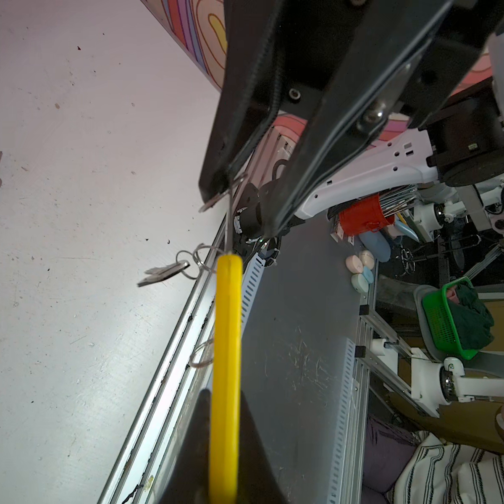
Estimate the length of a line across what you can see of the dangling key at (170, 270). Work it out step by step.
True span: about 7.6 cm
Edge pixels: (144, 278), (188, 266)
Apparent span = sqrt((188 - 144)^2 + (278 - 266)^2) = 46 px
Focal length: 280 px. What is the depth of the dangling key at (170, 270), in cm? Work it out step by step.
Depth = focal length * true span / apparent span = 280 * 7.6 / 46 = 46.3 cm
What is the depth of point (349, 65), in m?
0.085
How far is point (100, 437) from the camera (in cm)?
36.2
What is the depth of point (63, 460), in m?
0.334
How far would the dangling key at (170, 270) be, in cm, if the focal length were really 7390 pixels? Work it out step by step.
Depth = focal length * true span / apparent span = 7390 * 7.6 / 46 = 1221.0 cm
